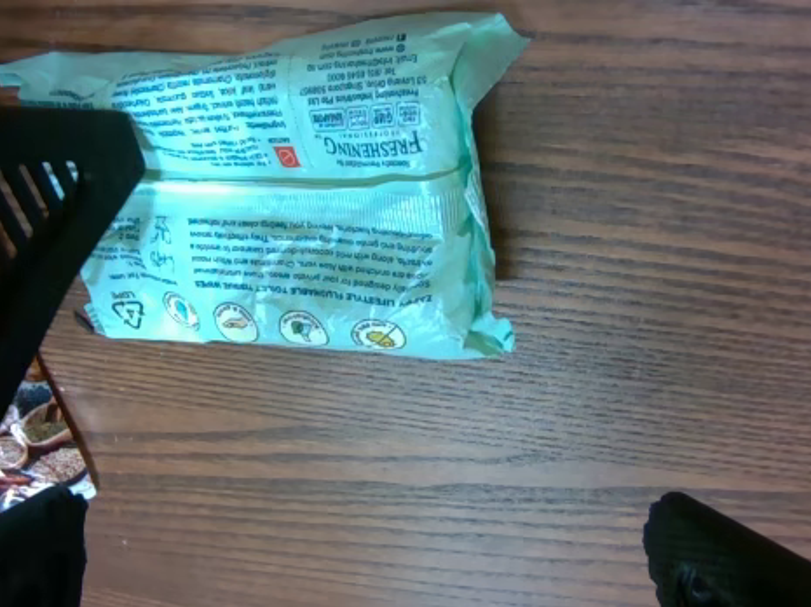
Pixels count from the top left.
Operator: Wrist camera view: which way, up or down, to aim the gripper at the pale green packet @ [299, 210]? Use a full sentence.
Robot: To face the pale green packet head-on, the arm should shift in its camera frame up.
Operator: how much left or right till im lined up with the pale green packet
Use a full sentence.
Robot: The horizontal offset in the image from the tool tip to the pale green packet is 1.8 cm left.
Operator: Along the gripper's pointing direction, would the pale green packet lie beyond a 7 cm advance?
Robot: no
